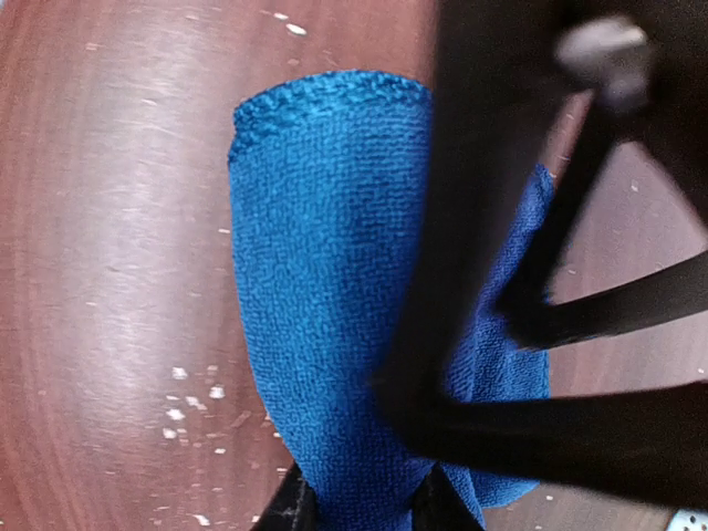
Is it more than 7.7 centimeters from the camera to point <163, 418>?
Yes.
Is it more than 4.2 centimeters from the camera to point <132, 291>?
Yes.
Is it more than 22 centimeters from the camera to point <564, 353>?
No.
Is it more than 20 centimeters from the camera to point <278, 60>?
No.
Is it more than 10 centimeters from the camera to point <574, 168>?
No.
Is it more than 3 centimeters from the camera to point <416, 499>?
Yes.
